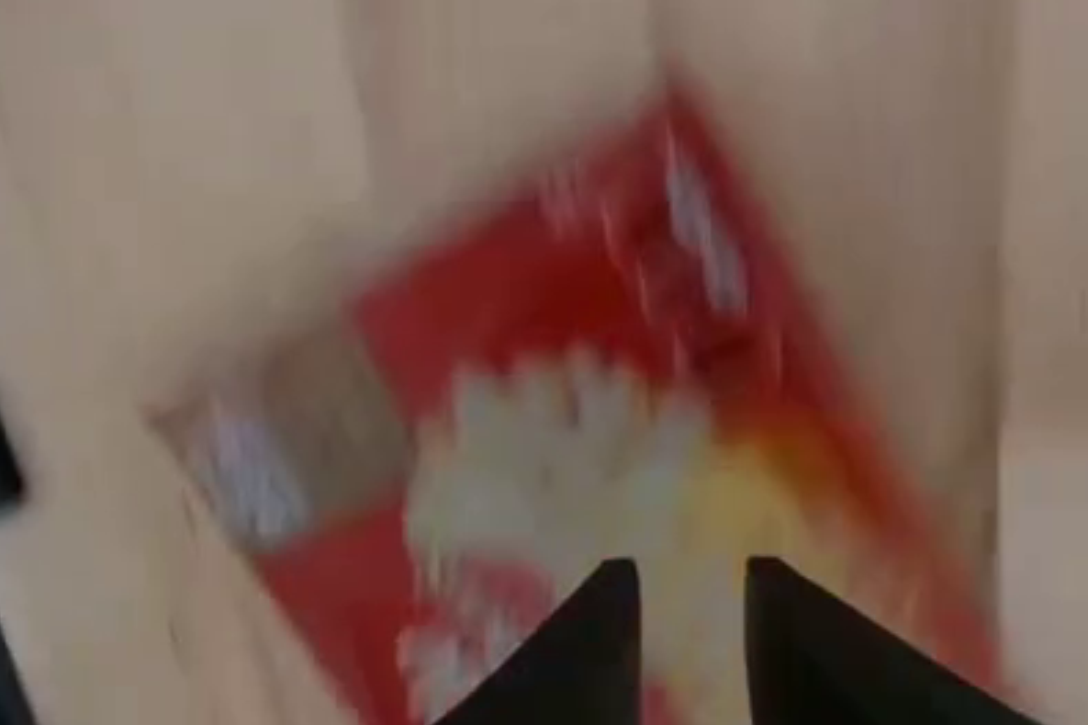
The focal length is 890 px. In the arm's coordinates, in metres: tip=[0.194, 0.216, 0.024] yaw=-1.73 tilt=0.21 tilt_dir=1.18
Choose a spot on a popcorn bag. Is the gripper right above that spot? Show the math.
Popcorn bag: at (563, 403)
Where the gripper would land: (727, 490)
Error right in the image: about -0.026 m
Error up in the image: about 0.013 m
Image right, in the arm's axes = (cos(yaw), sin(yaw)) = (cos(-1.73), sin(-1.73)) = (-0.159, -0.987)
Image up, in the arm's axes = (-sin(yaw), cos(yaw)) = (0.987, -0.159)
Move = error right * image right + error up * image up = -0.026 * (-0.159, -0.987) + 0.013 * (0.987, -0.159) = (0.017, 0.024) m
Goal = tip + move = (0.194, 0.216) + (0.017, 0.024) = (0.211, 0.240) m
Distance to move = sqrt(0.017^2 + 0.024^2) = 0.029 m
Lined up (within 0.02 m)? 0.029 >= 0.02, so no
